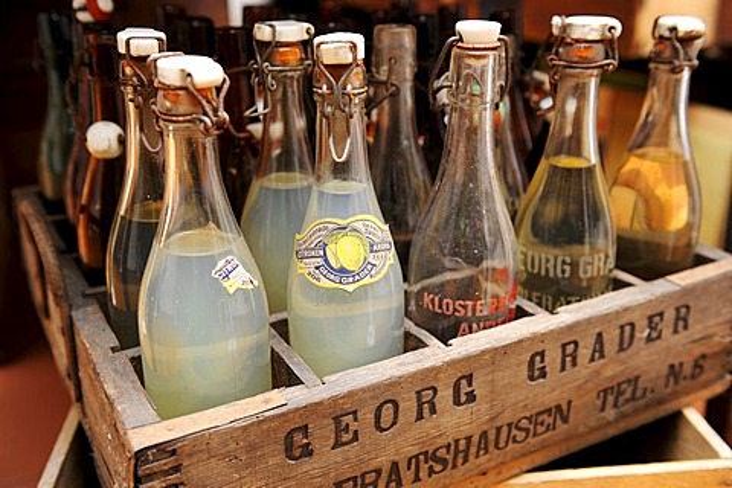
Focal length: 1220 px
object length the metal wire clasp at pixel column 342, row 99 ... 7.0 centimeters.
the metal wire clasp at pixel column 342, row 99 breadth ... 2.8 centimeters.
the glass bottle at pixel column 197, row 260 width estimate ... 6.1 centimeters.
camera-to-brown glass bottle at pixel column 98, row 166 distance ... 88.0 centimeters.
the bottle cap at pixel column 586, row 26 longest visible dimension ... 4.4 centimeters.
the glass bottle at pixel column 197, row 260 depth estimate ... 71.2 centimeters.
